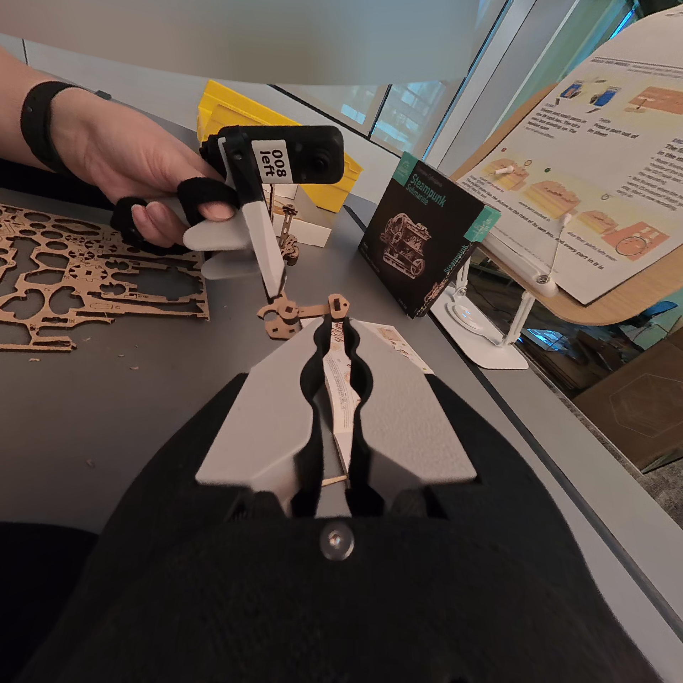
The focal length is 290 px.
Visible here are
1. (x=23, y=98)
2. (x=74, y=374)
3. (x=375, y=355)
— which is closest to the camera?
(x=375, y=355)

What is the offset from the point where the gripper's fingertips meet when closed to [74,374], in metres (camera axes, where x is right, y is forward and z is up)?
(-0.164, 0.024, -0.034)

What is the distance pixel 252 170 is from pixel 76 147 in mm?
139

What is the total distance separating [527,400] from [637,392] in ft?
7.833

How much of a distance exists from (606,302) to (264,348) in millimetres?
354

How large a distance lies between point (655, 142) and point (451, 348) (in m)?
0.309

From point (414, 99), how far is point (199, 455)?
361.5 cm

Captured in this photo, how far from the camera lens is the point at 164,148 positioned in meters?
0.200

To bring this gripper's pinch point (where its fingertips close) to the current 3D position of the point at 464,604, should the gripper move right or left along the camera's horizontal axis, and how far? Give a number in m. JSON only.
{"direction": "right", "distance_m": 0.020}

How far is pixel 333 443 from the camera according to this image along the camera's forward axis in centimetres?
22.3

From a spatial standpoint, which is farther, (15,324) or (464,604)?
(15,324)

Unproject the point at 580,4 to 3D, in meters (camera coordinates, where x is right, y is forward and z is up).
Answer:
(1.946, 2.330, 2.738)

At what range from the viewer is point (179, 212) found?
0.223 metres

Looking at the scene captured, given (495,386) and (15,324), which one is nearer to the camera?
(15,324)

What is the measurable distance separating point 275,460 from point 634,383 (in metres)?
2.830

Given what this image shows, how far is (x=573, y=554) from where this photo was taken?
0.170 ft

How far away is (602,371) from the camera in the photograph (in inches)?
100.97

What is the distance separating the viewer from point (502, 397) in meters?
0.387

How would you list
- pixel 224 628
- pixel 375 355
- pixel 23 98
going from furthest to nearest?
1. pixel 23 98
2. pixel 375 355
3. pixel 224 628

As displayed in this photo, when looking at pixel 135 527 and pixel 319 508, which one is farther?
pixel 319 508

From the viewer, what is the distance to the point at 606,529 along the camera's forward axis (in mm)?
288

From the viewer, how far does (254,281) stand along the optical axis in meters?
0.329

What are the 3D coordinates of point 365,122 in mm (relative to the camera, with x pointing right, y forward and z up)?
(231, 2714, 2077)

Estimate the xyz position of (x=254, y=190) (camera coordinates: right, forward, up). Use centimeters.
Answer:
(-5.8, 18.9, 10.0)

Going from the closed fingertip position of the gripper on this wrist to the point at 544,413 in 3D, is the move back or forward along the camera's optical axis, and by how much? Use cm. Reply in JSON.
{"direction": "forward", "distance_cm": 25.3}

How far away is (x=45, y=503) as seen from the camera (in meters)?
0.133

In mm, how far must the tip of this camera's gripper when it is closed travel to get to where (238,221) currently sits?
110
